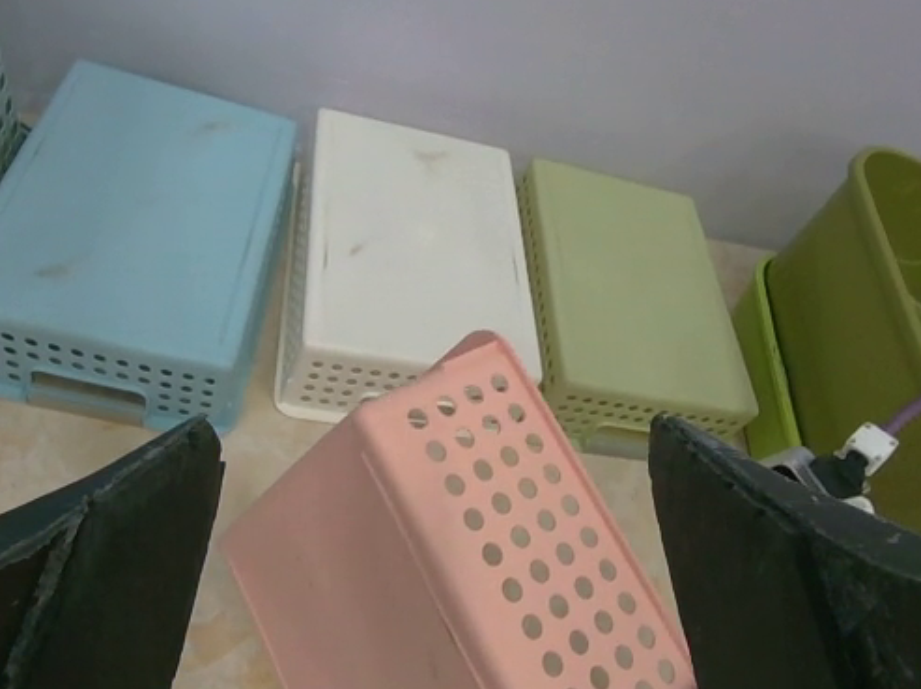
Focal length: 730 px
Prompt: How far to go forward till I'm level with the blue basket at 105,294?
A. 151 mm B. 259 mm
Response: B. 259 mm

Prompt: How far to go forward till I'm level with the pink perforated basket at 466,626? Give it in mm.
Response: 8 mm

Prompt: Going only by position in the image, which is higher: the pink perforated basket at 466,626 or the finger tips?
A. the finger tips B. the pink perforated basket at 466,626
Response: A. the finger tips

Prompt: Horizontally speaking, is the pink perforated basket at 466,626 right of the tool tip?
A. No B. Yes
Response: B. Yes

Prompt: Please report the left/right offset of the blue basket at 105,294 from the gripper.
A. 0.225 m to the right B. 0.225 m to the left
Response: B. 0.225 m to the left

